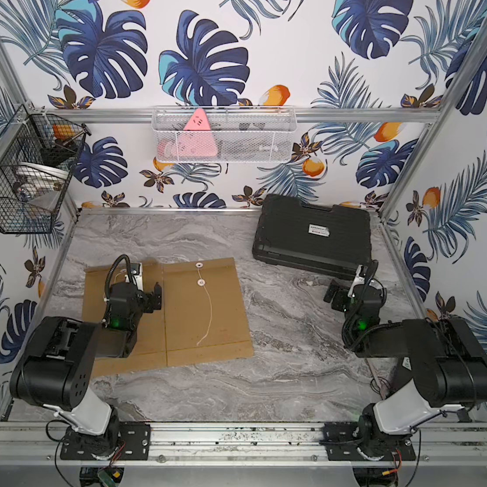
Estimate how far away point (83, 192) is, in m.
1.23
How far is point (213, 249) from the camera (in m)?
1.13
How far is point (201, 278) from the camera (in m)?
1.04
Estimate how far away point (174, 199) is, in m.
1.26
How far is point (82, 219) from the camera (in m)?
1.23
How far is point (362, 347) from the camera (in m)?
0.70
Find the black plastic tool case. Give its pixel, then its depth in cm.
(337, 239), 107.2 cm
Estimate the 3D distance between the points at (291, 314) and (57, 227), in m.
0.87
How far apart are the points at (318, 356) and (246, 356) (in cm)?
19.7
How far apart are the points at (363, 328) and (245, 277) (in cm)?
39.4
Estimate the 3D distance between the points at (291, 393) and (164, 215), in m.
0.74
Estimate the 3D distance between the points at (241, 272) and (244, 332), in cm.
20.5
